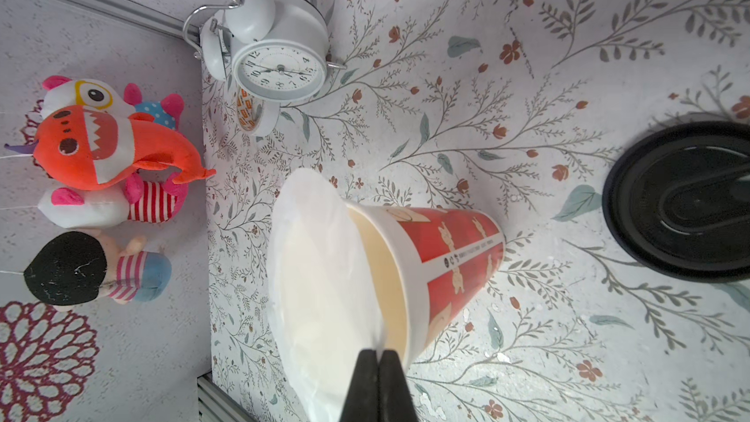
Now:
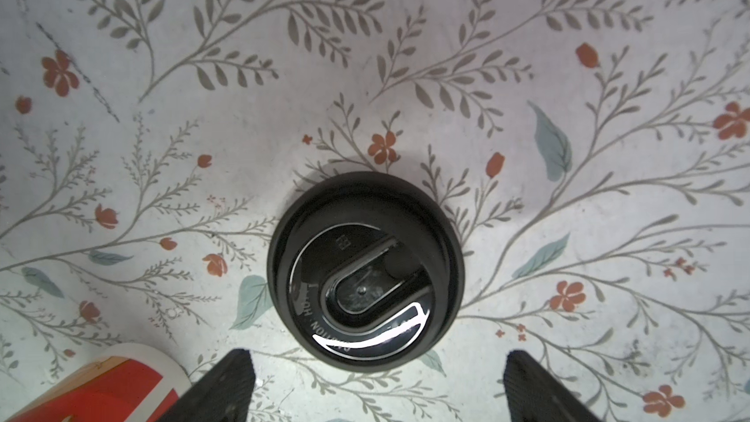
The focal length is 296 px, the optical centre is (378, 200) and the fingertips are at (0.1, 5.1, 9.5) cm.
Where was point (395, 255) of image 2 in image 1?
[749, 181]
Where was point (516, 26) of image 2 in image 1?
out of view
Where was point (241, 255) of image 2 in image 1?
[582, 169]
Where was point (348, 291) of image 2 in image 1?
[685, 201]
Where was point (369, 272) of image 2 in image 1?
[711, 190]
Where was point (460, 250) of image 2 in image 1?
out of view
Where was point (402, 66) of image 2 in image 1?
out of view
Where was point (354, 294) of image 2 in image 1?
[689, 204]
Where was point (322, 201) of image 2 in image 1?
[675, 137]
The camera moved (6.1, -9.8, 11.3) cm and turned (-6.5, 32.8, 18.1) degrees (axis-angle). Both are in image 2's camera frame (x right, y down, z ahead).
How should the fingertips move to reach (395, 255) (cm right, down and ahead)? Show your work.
Match in image 1: (749, 181)
Lens distortion: small
Without the rotation = (749, 181) rotated by (6.5, -32.8, -18.1) degrees = (465, 102)
Disparity in y = 102 - 255 = -153 px
Pixels from centre = 102 - 200 = -98 px
Depth = (focal length * move down - pixels from centre * move ahead) / disparity = (296 * (-9.8) - (-98) * 11.3) / (-153) = (-2900.8 - (-1107.4)) / (-153) = -1793.4 / (-153) = 11.7 cm
Right of the camera: about 0.7 cm
Down from the camera: about 2.0 cm
From the fingertips = (right, down, depth) - fingertips = (0.7, 2.0, 11.7) - (0.1, 5.1, 9.5) = (0.6, -3.1, 2.2) cm
Between the fingers? no
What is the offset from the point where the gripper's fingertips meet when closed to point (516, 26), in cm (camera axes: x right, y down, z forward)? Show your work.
Match in image 1: out of view, so can't triangulate
Estimated depth: about 11.5 cm
Right of the camera: about 5.4 cm
Down from the camera: about -6.3 cm
From the fingertips = (right, down, depth) - fingertips = (5.4, -6.3, 11.5) - (0.1, 5.1, 9.5) = (5.3, -11.4, 2.0) cm
Between the fingers? no
